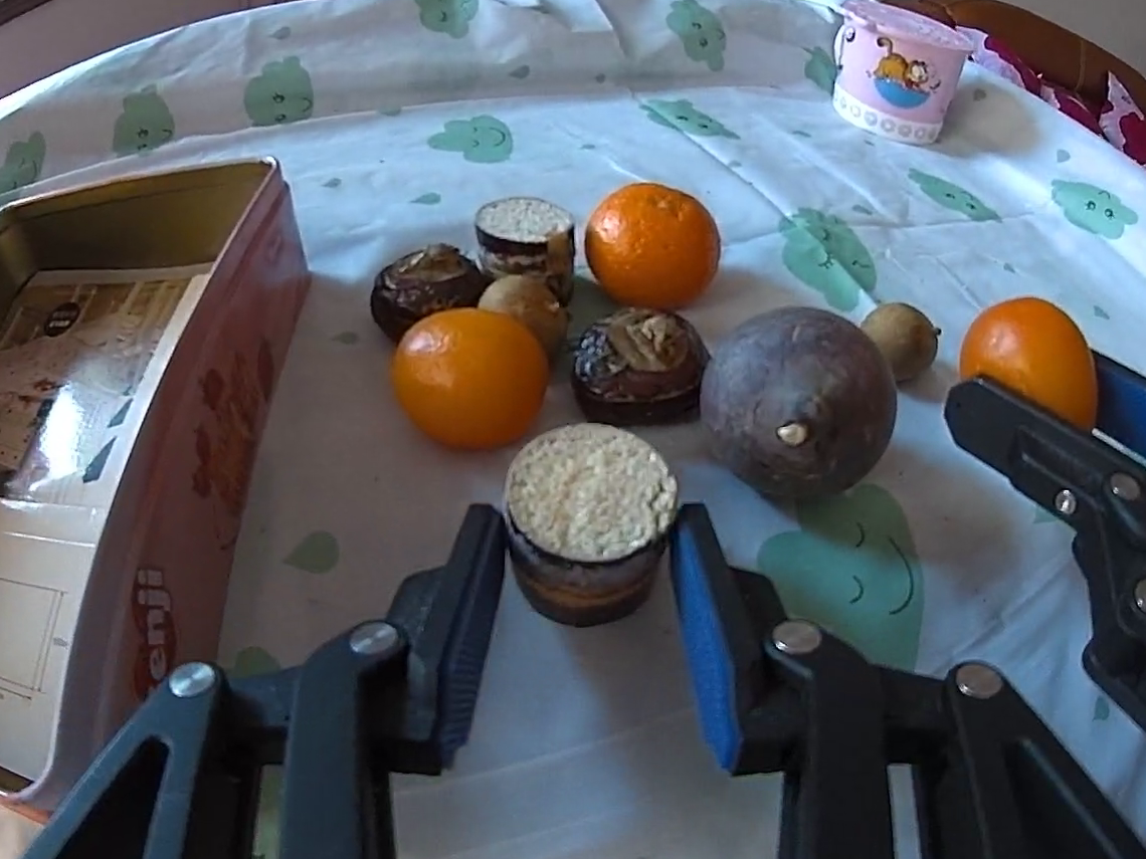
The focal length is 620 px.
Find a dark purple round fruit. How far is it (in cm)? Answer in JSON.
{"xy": [801, 398], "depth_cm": 12.4}
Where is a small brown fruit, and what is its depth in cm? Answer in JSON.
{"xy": [907, 339], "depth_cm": 17.9}
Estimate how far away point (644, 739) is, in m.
0.107
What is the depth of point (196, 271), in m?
0.202
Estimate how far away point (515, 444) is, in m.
0.161
